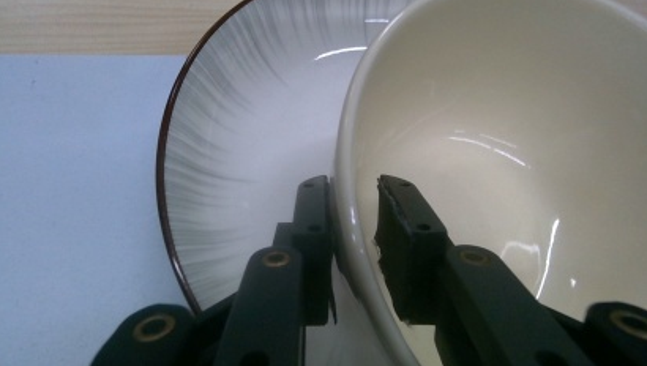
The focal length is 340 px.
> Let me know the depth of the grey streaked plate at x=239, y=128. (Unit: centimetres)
12.6 cm.
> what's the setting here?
a tabletop, pale blue and light wood
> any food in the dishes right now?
No, they look empty.
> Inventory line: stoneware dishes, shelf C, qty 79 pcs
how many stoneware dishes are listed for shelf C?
The entry lists 79 pcs.
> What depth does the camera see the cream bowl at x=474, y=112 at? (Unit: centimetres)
13.3 cm.
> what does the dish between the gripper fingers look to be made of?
glazed ceramic
